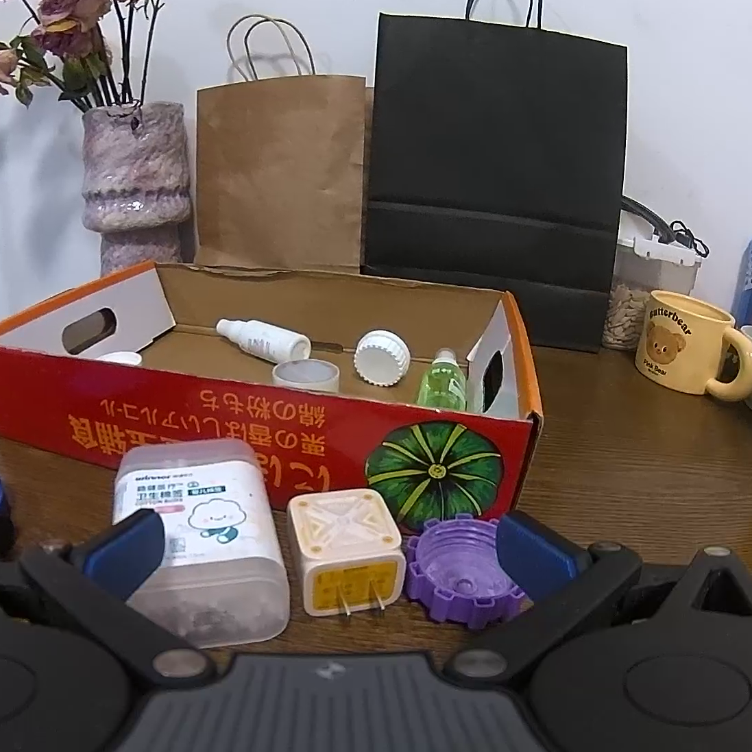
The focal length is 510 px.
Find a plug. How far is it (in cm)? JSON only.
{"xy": [345, 543], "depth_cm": 18.3}
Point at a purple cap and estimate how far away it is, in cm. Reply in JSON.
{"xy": [462, 574], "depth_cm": 18.3}
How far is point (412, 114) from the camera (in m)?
0.428
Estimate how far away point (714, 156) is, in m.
0.455
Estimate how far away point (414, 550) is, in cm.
19.7
